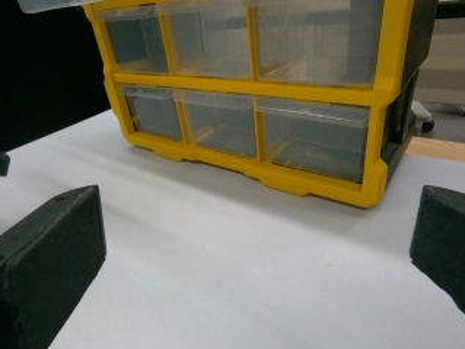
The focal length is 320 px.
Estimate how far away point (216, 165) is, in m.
0.43
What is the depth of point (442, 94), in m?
1.01
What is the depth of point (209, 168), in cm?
42.5
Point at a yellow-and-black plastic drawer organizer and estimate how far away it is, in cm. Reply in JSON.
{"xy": [260, 86], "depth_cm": 31.8}
